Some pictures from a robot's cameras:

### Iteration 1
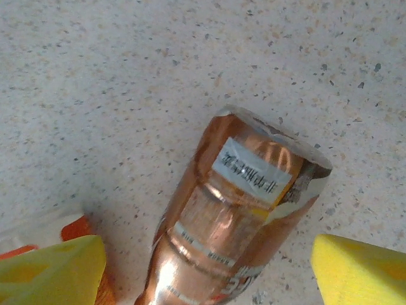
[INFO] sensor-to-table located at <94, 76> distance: 7.0 in
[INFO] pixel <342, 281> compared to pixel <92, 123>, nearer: pixel <342, 281>
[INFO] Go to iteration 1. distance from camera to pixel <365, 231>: 5.5 in
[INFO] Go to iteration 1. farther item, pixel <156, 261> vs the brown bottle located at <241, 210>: pixel <156, 261>

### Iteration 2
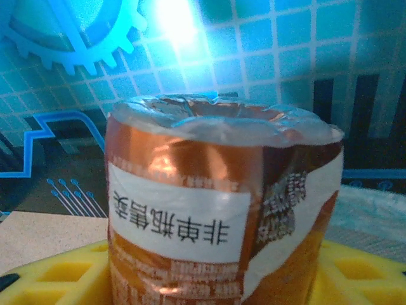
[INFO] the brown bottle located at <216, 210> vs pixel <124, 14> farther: pixel <124, 14>
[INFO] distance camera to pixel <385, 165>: 12.8 in
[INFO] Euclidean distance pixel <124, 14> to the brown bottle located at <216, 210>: 12.0 in

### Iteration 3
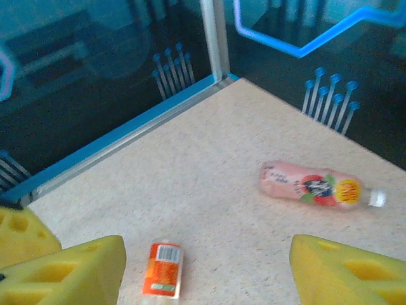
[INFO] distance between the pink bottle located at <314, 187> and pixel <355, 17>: 11.6 in

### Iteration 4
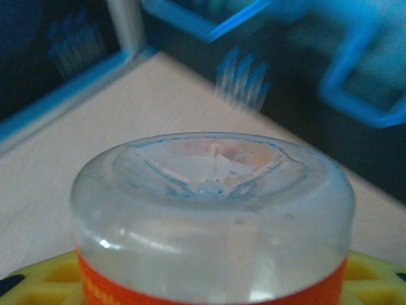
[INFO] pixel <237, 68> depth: 22.0 in
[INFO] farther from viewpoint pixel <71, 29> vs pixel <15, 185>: pixel <71, 29>
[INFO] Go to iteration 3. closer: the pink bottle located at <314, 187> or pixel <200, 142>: the pink bottle located at <314, 187>
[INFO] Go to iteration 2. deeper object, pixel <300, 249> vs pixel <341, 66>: pixel <341, 66>
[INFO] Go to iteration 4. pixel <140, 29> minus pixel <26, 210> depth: 9.1 in
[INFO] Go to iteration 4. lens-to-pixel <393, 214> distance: 19.1 in
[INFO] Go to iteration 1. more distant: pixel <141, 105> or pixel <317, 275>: pixel <141, 105>
